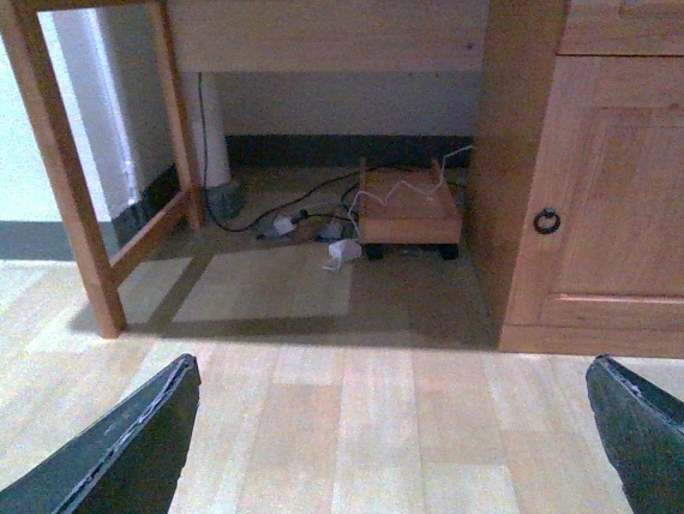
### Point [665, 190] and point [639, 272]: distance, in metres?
0.148 metres

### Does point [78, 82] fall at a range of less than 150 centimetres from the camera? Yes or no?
yes

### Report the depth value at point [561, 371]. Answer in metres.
0.846 metres

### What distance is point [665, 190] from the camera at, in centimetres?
73.4 centimetres

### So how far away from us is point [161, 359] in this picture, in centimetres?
90.1 centimetres

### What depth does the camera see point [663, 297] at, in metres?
0.823 metres

